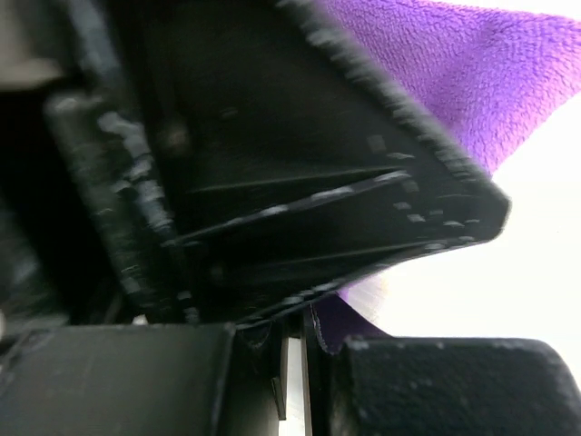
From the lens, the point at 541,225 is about fifteen centimetres away.
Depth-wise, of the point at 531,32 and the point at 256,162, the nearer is the point at 256,162.
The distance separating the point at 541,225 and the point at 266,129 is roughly fourteen centimetres.
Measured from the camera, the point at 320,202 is seven centimetres away.
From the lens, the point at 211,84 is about six centimetres away.
